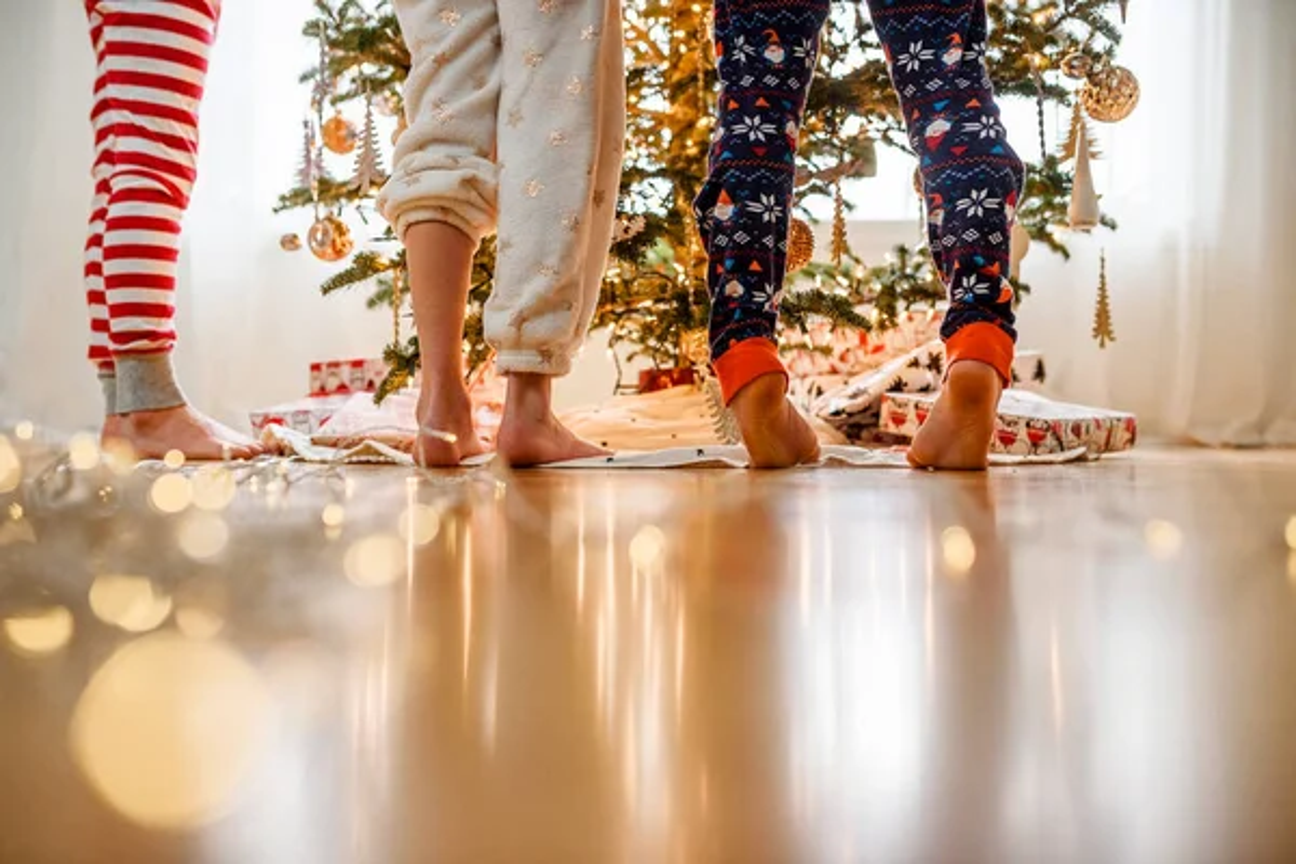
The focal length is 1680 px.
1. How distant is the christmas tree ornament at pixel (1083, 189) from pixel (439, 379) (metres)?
1.10
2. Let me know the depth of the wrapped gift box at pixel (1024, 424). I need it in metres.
2.11
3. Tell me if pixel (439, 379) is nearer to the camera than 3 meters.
Yes
